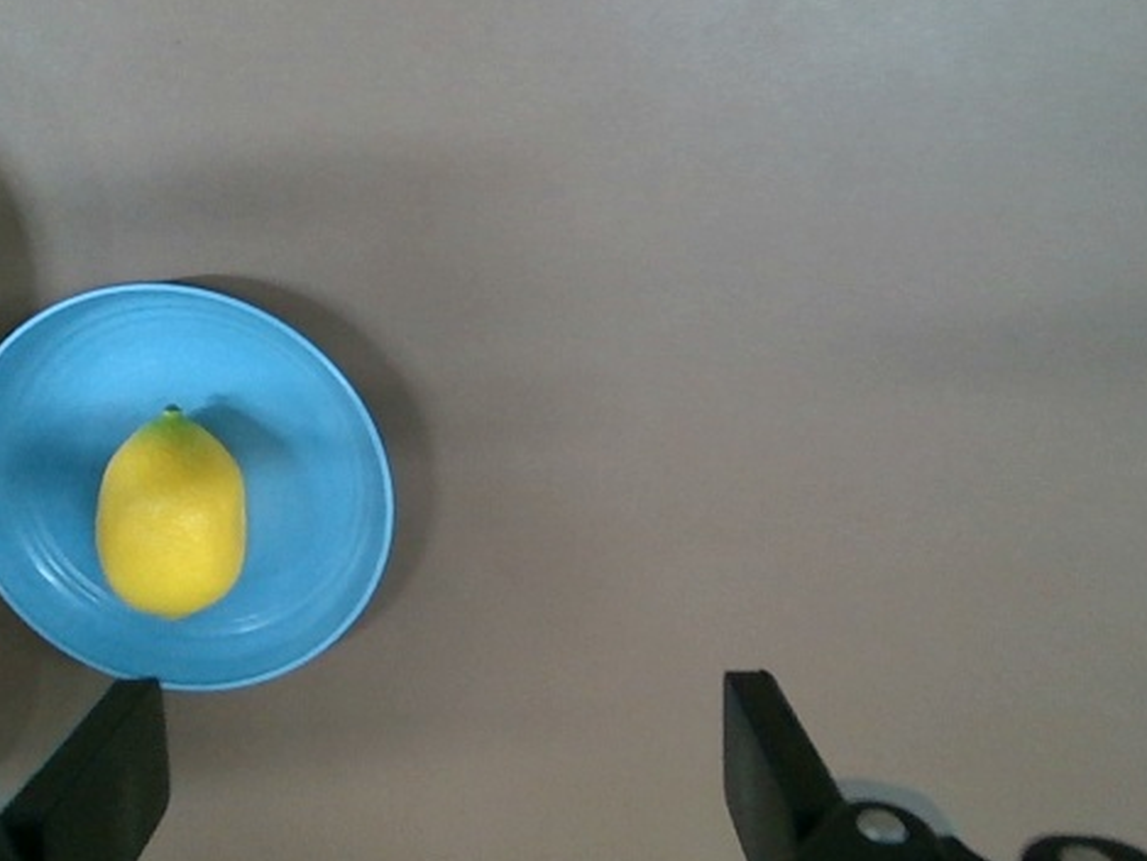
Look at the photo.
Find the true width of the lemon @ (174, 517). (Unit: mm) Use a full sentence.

The lemon @ (174, 517) is approximately 58 millimeters in width.

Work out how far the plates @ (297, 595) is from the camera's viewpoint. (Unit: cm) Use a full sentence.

From where the picture was taken, the plates @ (297, 595) is about 43.8 centimeters away.

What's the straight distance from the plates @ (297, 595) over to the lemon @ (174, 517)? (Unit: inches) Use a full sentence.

The vector from the plates @ (297, 595) to the lemon @ (174, 517) has a length of 3.3 inches.

